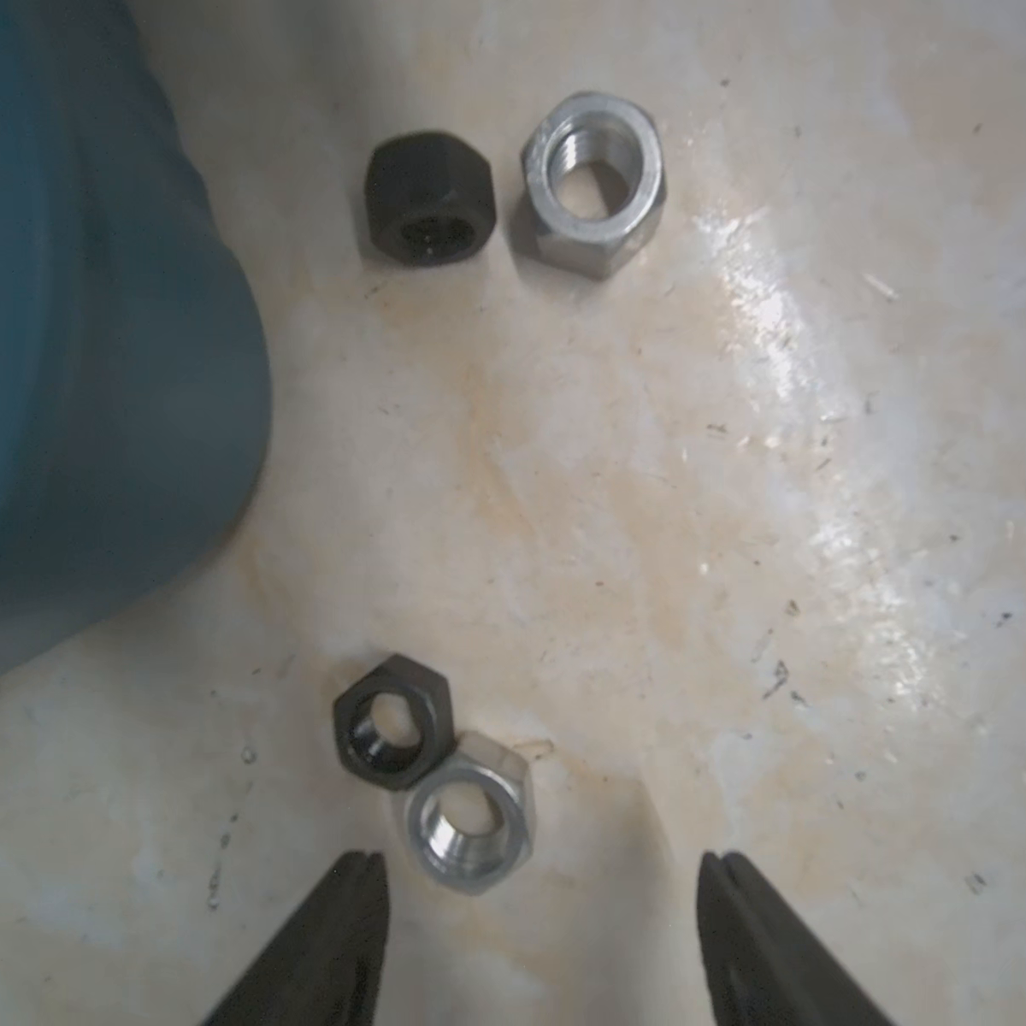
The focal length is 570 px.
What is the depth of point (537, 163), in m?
0.10
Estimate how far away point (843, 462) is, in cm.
10.9
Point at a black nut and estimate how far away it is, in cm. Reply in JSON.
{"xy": [428, 186], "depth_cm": 9.5}
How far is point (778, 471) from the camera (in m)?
0.11
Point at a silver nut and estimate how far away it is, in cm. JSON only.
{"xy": [599, 130], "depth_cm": 10.1}
